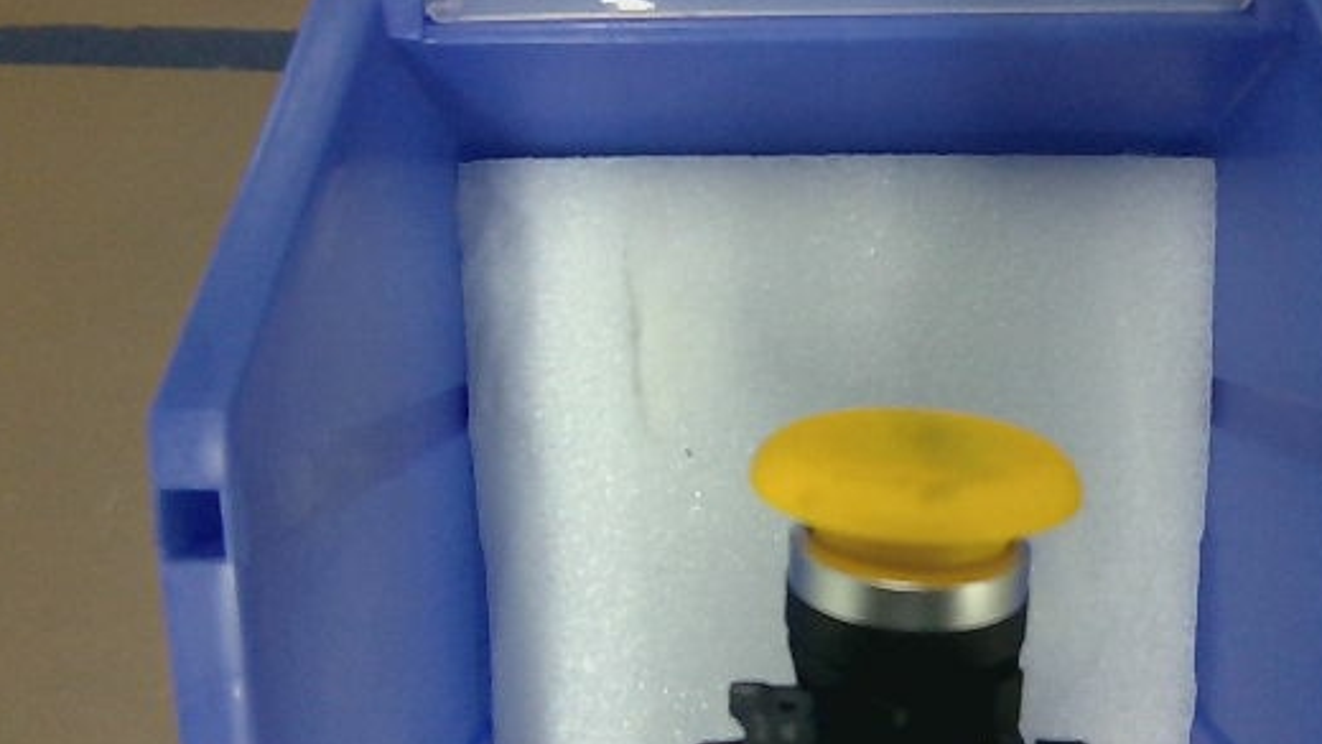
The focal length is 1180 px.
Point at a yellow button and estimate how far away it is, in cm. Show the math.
Position in the image: (900, 490)
Edges: (757, 490), (1081, 490)
Apparent size = 1081 - 757 = 324 px
Physical size ~ 4.2 cm
Distance = focal length * physical size / apparent size = 1180 * 4.2 / 324 = 15.3 cm
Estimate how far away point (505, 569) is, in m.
0.27
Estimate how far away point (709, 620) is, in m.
0.27
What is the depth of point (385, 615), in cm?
22.4
